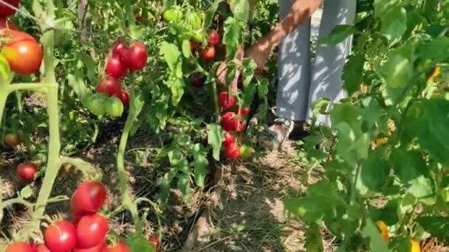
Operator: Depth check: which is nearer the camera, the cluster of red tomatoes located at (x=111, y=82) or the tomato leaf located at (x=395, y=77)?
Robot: The tomato leaf is closer.
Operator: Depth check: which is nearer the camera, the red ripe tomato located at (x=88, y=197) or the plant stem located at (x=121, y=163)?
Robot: The red ripe tomato is closer.
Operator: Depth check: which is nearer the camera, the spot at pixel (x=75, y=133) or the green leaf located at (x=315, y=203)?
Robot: The green leaf located at (x=315, y=203) is closer.
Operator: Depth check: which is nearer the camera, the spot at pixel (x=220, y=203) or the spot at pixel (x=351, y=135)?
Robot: The spot at pixel (x=351, y=135) is closer.
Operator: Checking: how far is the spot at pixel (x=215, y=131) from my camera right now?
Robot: 7.6 feet or so.
